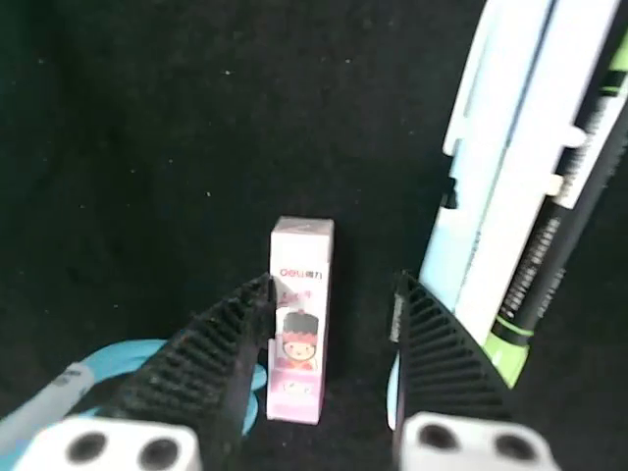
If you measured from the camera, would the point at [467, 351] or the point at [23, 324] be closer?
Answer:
point at [467, 351]
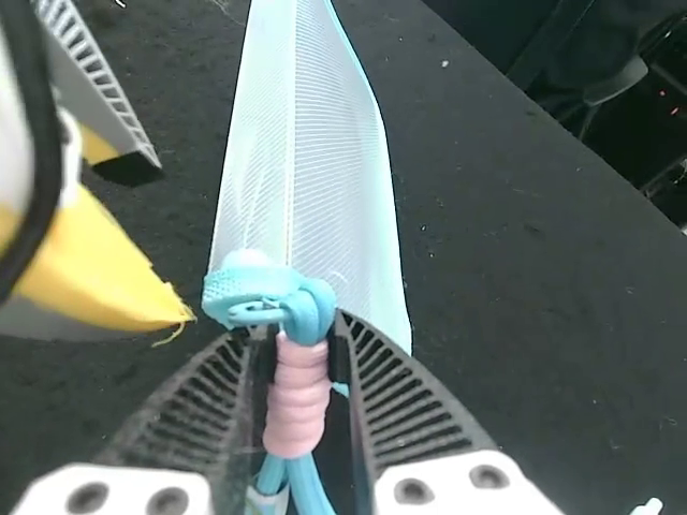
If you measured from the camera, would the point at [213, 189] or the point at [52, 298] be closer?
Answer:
point at [52, 298]
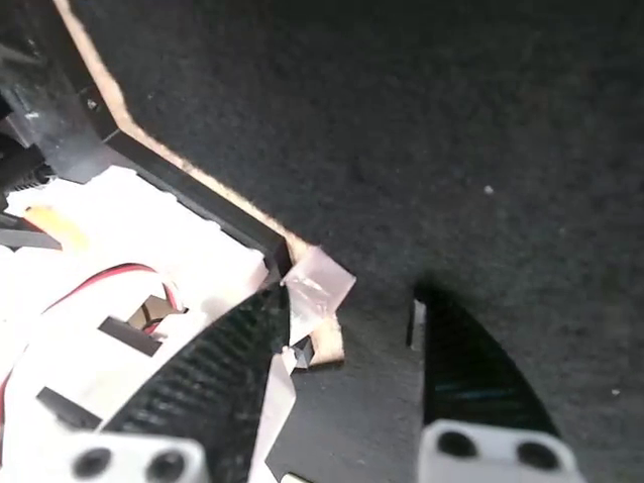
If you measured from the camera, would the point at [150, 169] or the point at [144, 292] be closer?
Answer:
point at [150, 169]
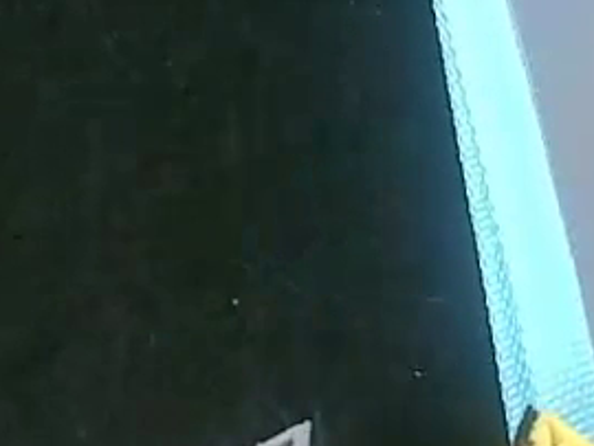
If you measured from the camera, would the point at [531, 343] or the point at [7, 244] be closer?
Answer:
point at [531, 343]
